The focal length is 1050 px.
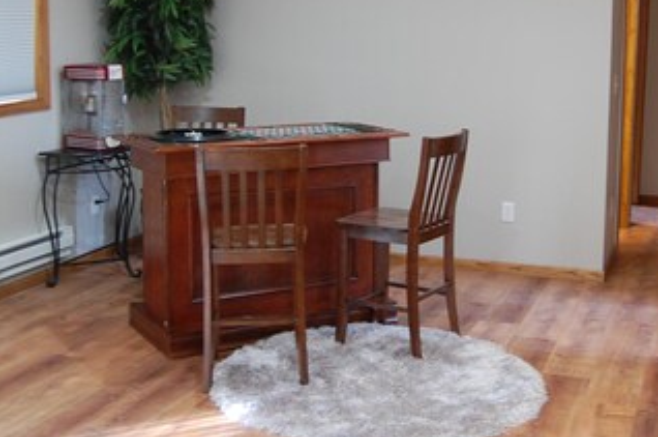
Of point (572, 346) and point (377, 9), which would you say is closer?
point (572, 346)

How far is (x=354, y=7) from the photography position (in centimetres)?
591

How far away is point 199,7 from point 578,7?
2143 millimetres

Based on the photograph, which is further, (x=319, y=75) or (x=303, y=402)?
(x=319, y=75)

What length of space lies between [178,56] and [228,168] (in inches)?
93.0

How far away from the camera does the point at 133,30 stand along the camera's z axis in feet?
19.3

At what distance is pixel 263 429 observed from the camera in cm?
368

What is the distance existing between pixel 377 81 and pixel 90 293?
1949mm

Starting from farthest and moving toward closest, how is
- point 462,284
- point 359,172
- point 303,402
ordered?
point 462,284
point 359,172
point 303,402

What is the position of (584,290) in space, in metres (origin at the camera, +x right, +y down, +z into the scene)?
(1.35, 0.38, 5.51)

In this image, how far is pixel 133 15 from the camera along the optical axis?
19.3ft

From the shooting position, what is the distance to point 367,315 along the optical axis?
15.9ft

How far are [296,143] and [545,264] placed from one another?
81.3 inches

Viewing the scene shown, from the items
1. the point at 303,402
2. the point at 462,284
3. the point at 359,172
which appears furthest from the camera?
the point at 462,284

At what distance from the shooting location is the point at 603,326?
488cm

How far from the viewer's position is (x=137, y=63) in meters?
5.97

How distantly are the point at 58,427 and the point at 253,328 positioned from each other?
1018 mm

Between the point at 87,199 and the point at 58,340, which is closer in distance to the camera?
the point at 58,340

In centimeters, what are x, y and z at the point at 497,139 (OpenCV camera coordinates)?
(93, -43, 574)

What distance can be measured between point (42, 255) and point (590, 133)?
9.75 feet

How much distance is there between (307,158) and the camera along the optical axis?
413 cm

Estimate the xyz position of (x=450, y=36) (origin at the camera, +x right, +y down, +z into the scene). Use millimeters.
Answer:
(671, -1010, 5735)

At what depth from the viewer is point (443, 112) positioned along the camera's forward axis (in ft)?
19.1
